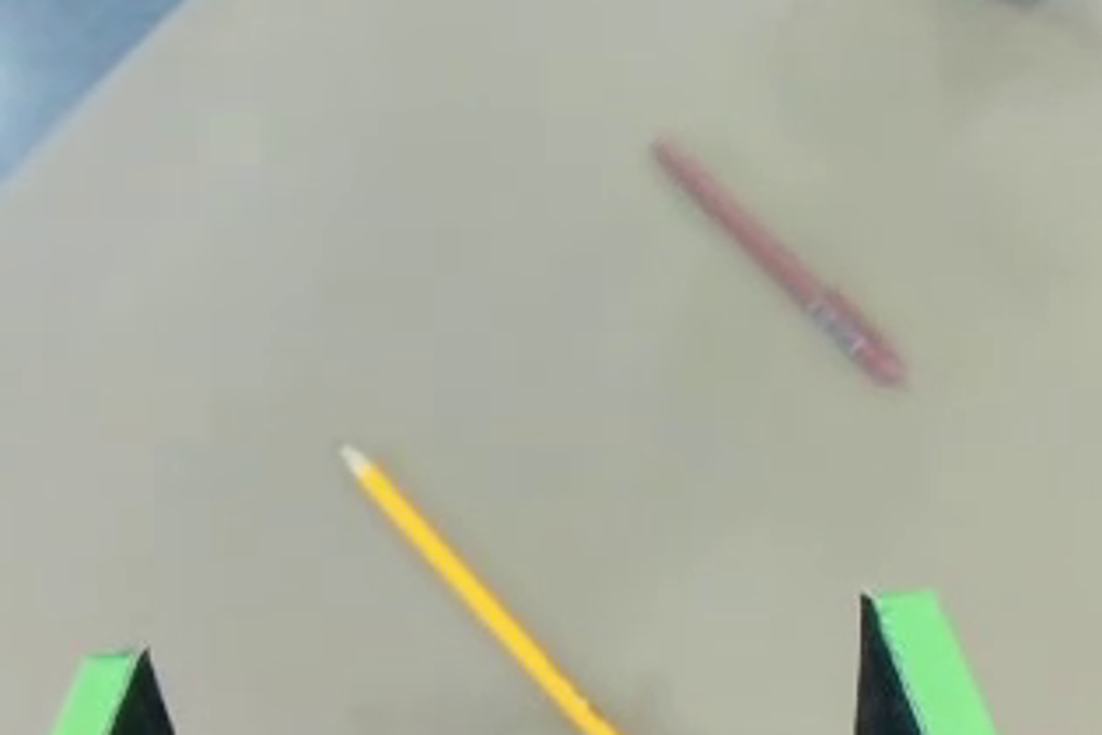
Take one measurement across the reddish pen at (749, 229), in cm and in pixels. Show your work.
Physical span ≈ 14.3 cm
Opposite edges: (661, 141), (901, 381)
Apparent span = √((901 - 661)² + (381 - 141)²) = 339 px
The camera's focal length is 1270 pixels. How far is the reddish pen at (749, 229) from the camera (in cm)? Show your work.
Depth = focal length · physical span / apparent span = 1270 · 14.3 / 339 = 53.6 cm
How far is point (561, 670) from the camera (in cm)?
47.1
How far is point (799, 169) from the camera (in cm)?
52.8
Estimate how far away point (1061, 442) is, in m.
0.479
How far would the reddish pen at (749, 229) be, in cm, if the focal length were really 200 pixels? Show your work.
Depth = focal length · physical span / apparent span = 200 · 14.3 / 339 = 8.4 cm
